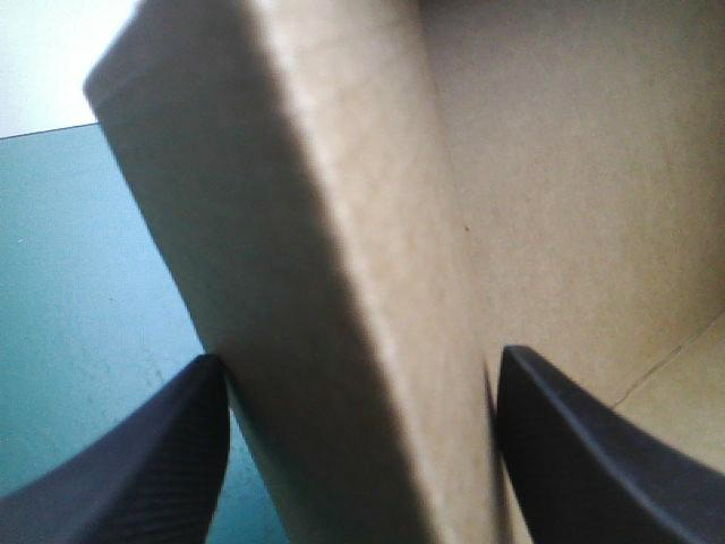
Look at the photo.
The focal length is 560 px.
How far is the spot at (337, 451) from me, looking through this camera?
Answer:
0.091 meters
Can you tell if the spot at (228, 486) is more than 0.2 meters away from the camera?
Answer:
Yes
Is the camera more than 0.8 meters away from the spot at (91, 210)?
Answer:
No
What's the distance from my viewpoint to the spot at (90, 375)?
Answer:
0.413 meters
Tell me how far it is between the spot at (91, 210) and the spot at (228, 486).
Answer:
0.257 meters
